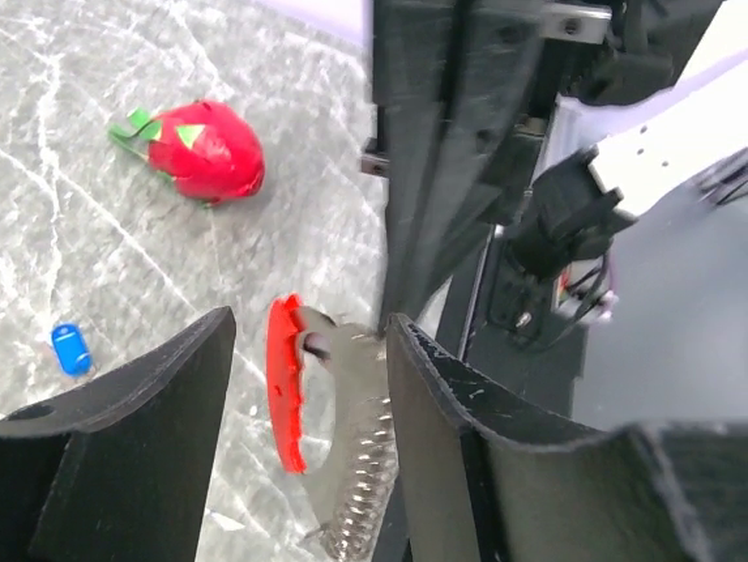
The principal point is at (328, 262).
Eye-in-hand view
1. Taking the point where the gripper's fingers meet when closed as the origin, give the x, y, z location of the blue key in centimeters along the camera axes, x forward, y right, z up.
(27.5, -21.2, -4.8)
